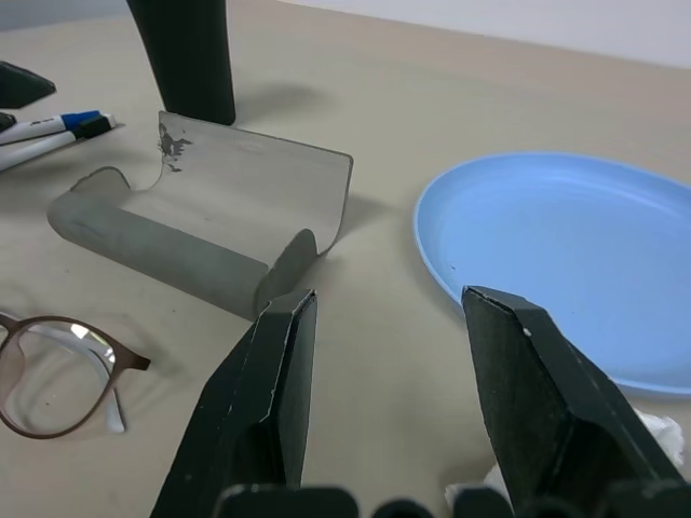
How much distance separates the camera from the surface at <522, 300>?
about 3.3 in
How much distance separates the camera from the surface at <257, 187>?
about 10.6 in
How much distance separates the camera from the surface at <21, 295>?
about 8.8 in
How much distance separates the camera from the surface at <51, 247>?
about 9.9 in
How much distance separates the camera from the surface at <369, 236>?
about 10.2 in
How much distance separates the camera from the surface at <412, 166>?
about 12.8 in
